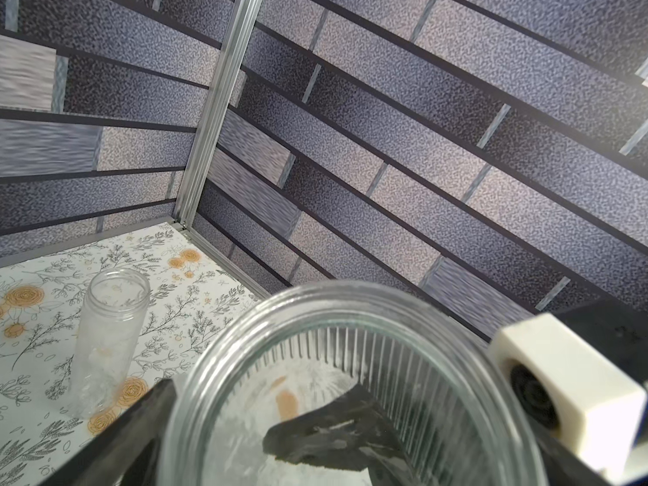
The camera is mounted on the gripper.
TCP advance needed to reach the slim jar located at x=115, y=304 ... 152 mm
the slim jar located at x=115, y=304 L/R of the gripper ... Left
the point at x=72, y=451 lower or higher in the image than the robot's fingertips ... Lower
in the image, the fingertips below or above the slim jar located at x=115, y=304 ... Below
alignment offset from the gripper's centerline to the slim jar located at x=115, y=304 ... 192 mm left, then 100 mm down
